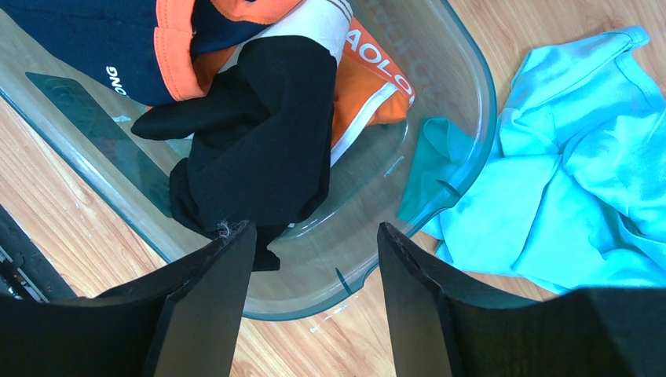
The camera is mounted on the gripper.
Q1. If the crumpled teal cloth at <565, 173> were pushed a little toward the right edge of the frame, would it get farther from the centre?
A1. yes

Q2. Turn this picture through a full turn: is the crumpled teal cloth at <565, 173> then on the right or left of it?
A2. right

